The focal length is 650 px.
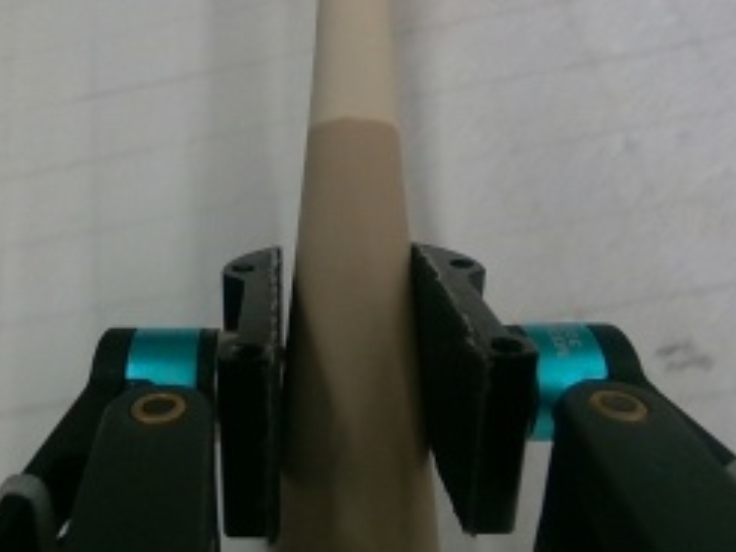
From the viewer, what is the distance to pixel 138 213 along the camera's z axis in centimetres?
14.3

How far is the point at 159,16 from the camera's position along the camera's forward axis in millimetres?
168

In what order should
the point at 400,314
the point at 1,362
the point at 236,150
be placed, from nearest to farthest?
1. the point at 400,314
2. the point at 1,362
3. the point at 236,150

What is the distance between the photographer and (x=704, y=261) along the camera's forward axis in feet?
0.45

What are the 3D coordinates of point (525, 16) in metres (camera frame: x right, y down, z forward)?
(0.038, -0.063, 0.164)

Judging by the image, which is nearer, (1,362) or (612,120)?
(1,362)

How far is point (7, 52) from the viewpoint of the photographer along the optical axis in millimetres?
165

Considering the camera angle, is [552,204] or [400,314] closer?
[400,314]

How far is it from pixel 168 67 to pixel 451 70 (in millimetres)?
70

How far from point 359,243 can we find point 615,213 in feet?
0.22

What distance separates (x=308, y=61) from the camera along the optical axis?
0.525 ft

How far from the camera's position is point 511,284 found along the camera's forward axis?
0.13 meters

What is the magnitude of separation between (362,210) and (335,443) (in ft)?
0.12

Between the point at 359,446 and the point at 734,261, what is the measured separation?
9.4cm

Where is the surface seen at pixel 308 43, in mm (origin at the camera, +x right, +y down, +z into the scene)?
(-15, -58, 163)

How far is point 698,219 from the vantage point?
13.9cm

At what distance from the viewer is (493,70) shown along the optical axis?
6.18 inches

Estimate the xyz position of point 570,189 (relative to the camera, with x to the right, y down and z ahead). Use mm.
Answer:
(42, -18, 143)

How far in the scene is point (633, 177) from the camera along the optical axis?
144 millimetres

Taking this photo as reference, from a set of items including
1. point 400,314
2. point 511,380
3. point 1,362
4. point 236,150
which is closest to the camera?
point 511,380

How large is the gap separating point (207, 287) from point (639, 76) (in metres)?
0.11

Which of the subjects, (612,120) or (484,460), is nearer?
(484,460)

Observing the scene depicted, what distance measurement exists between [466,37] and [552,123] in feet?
0.10
